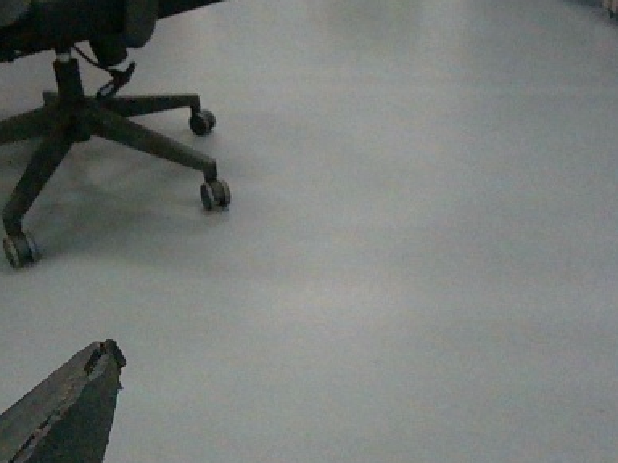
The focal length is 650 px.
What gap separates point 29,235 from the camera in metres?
1.117

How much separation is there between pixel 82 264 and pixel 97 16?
0.418 meters

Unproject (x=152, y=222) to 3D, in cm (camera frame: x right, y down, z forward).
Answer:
(-30.0, -1.7, 123.3)

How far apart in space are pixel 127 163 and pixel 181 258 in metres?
0.420

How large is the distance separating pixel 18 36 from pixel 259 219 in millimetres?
518

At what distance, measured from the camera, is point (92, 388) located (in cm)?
9.3

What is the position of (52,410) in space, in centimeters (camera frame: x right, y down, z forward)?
(-3.3, 2.3, 8.3)

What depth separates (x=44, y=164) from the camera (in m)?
1.190

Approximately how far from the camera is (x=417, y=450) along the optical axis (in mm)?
791

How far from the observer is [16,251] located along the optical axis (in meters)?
1.090

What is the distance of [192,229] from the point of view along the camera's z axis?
1.215 metres

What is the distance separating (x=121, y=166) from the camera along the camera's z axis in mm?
1434

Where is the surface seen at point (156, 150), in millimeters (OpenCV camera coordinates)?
(-300, -161, 1269)

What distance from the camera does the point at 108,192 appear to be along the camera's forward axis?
133.3 cm

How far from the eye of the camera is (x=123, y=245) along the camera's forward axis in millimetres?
1168
